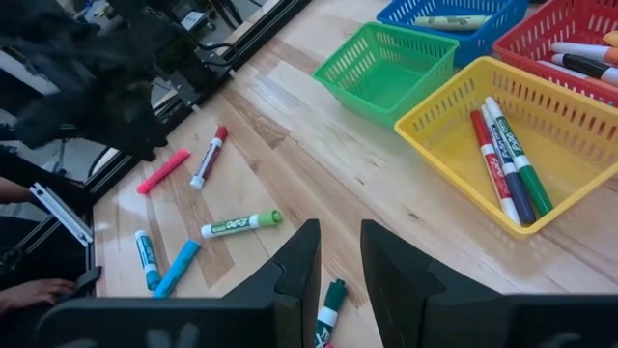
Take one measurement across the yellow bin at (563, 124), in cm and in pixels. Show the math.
Physical span ≈ 11.6 cm
Edge pixels: (462, 192), (564, 88)
Span in pixels = √((564 - 462)² + (192 - 88)²) = 146 px
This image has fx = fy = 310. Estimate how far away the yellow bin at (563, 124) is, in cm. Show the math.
Distance = focal length × physical span / span in pixels = 310 × 11.6 / 146 = 24.6 cm
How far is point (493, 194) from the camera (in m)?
0.283
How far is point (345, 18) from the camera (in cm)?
57.5
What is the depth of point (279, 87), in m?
0.556
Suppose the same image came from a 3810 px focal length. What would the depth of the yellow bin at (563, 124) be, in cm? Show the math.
Distance = focal length × physical span / span in pixels = 3810 × 11.6 / 146 = 302.7 cm
